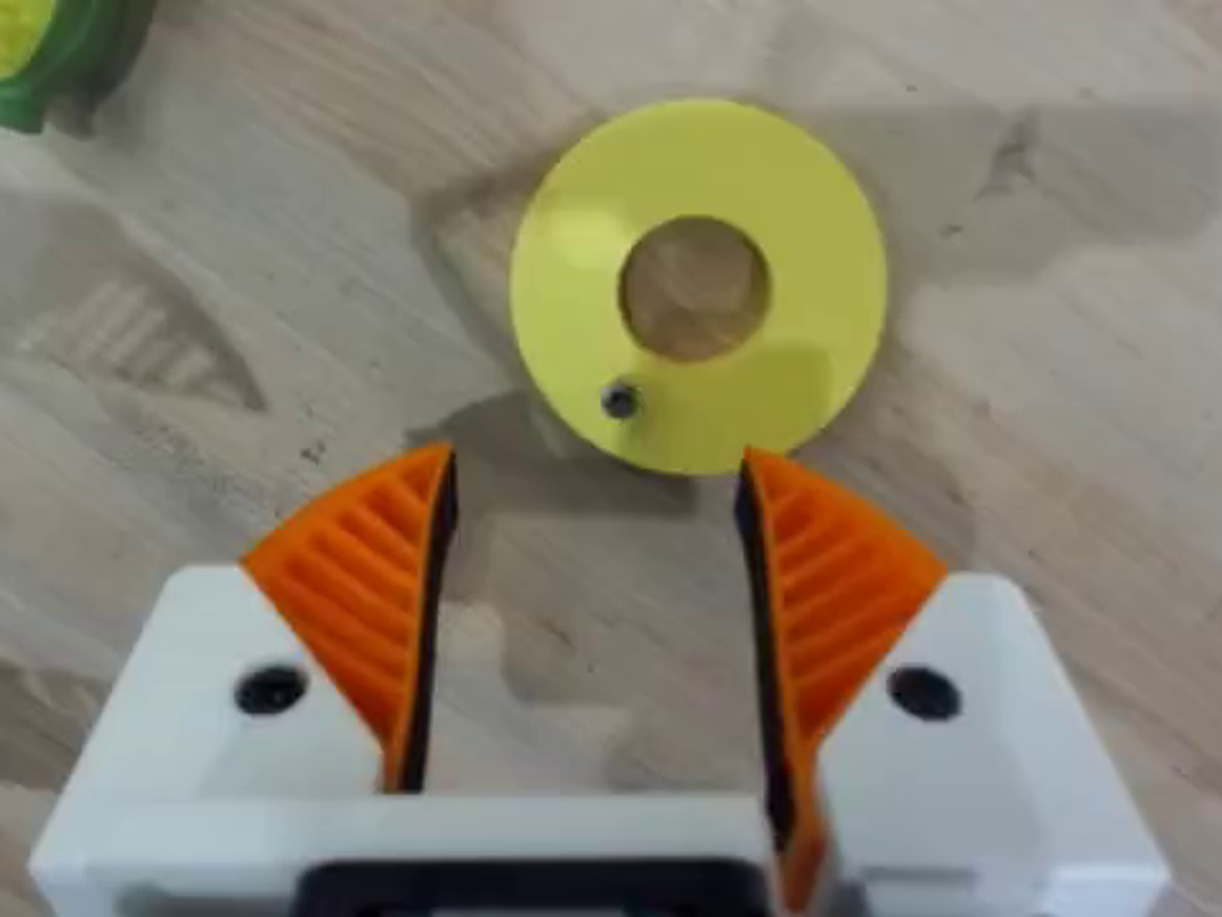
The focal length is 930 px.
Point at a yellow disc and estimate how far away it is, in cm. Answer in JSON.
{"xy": [698, 156], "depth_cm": 21.3}
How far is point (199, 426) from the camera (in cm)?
25.6
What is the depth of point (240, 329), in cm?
24.9
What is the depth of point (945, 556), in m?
0.243
